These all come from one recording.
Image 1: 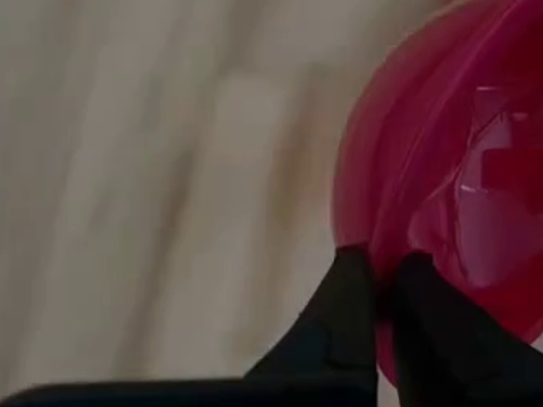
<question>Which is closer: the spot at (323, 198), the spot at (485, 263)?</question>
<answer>the spot at (485, 263)</answer>
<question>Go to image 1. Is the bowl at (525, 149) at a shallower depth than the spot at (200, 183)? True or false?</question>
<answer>true</answer>
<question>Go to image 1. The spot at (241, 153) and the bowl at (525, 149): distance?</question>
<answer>about 213 millimeters</answer>
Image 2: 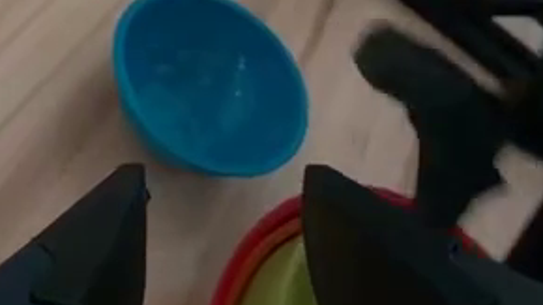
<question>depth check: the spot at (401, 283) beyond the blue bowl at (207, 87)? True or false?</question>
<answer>false</answer>
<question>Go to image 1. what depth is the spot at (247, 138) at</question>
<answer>about 334 millimeters</answer>
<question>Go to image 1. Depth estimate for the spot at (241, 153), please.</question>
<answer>about 334 millimeters</answer>
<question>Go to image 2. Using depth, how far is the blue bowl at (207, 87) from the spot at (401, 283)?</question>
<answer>about 415 millimeters</answer>
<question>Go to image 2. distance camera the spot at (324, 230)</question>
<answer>about 98 millimeters</answer>
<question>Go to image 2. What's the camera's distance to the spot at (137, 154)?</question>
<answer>about 433 millimeters</answer>
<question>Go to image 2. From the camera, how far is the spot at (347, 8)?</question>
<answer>about 675 millimeters</answer>
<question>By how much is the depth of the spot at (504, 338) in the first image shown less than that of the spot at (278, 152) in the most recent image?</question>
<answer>355 millimeters</answer>
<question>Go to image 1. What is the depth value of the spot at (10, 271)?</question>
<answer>about 322 millimeters</answer>
